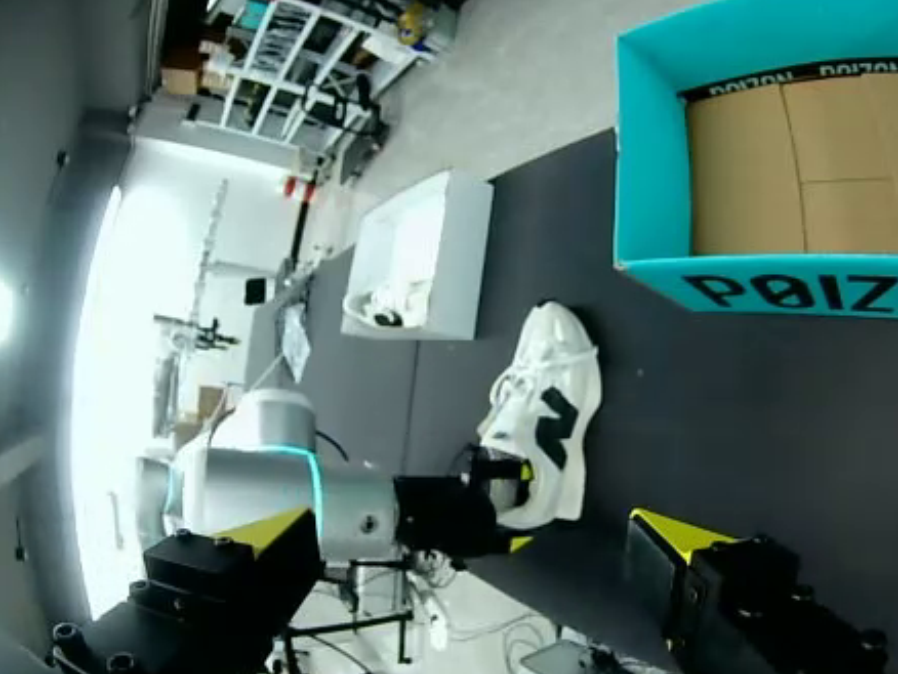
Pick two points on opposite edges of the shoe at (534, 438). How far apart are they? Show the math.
Actual span ≈ 27.9 cm
Opposite edges: (518, 529), (559, 305)
Span in pixels = √((559 - 518)² + (529 - 305)²) = 228 px
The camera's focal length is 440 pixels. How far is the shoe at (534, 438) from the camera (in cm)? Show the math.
Distance = focal length × actual span / span in pixels = 440 × 27.9 / 228 = 53.8 cm
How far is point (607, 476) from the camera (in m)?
0.500
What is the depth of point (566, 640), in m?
1.203
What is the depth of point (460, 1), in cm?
278.9
